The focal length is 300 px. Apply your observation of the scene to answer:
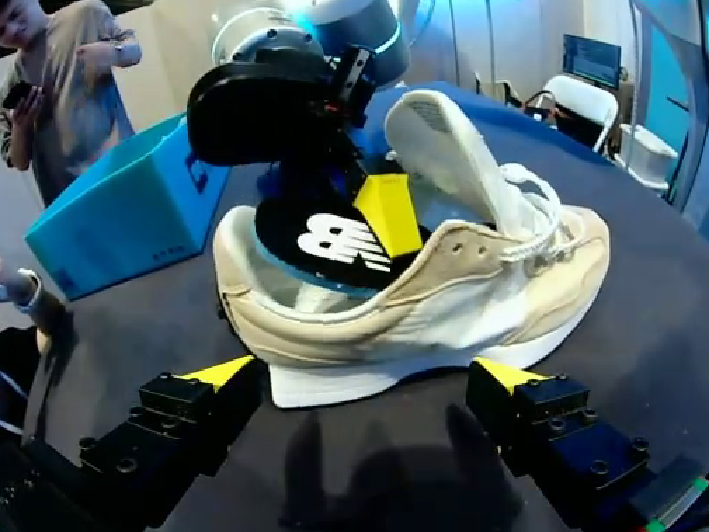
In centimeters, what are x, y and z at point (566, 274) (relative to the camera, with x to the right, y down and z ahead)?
(13.1, 0.7, 15.1)

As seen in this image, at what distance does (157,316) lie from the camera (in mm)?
268

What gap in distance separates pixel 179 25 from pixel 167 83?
52.1 cm

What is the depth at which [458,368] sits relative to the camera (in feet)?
0.60

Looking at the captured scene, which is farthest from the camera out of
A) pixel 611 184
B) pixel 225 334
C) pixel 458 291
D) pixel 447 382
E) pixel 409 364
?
pixel 611 184

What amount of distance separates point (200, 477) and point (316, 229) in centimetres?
18.9

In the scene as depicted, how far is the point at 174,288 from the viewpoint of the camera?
296 mm

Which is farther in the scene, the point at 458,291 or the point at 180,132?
the point at 180,132

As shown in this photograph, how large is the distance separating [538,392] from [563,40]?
2913mm

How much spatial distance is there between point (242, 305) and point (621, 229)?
376 millimetres

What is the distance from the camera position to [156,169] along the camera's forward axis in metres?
0.25

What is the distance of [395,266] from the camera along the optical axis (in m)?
0.14

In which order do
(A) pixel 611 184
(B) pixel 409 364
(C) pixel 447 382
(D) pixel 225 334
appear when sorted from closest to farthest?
(B) pixel 409 364 → (C) pixel 447 382 → (D) pixel 225 334 → (A) pixel 611 184

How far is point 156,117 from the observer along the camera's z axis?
1962 millimetres

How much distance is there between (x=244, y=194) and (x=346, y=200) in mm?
331

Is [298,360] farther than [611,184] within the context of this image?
No

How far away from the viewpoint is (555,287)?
14.8 cm

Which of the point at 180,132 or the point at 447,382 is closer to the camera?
the point at 447,382

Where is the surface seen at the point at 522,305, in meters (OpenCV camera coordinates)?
(0.093, 0.023, 0.146)

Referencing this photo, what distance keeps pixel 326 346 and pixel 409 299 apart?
0.04 meters

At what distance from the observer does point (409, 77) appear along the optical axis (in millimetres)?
1804

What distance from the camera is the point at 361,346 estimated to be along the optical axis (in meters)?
0.13

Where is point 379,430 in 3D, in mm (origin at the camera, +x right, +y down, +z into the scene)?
(15, 102, 164)
